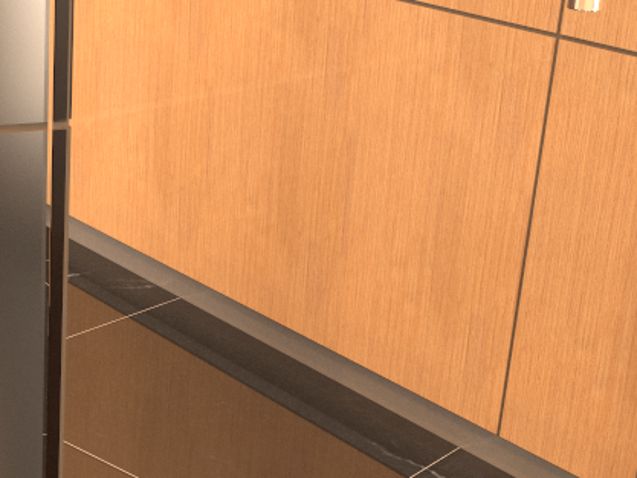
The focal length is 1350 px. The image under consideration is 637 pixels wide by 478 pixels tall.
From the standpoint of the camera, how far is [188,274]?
146 cm

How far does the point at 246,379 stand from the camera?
4.64 feet

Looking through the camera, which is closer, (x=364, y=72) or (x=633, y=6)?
(x=633, y=6)

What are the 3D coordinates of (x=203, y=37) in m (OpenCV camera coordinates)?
(-0.12, -0.20, 1.38)

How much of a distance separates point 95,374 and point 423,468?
1.79ft

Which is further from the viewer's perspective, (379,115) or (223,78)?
(223,78)

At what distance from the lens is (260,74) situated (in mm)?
1320

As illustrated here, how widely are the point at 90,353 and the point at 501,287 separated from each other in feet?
2.20

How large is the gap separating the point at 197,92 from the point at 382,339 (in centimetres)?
34

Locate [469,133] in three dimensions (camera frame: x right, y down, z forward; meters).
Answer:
(0.12, -0.09, 1.13)

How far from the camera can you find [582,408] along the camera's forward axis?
109 centimetres

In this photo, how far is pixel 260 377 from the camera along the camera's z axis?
1395 millimetres

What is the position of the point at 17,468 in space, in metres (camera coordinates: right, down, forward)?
(-0.40, 0.30, 1.77)

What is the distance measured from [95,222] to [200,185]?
22cm

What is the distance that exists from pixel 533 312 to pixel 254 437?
0.42 m

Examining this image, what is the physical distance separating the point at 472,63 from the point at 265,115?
10.7 inches

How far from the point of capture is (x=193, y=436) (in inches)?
59.2

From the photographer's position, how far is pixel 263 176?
1.34m

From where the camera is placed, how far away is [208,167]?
1.40 m

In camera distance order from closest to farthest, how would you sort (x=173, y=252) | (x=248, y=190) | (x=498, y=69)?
1. (x=498, y=69)
2. (x=248, y=190)
3. (x=173, y=252)

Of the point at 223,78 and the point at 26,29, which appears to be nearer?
the point at 223,78

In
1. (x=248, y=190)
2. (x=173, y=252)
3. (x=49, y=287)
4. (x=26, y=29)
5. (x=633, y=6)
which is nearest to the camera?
(x=633, y=6)

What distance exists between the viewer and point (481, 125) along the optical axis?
1.12m
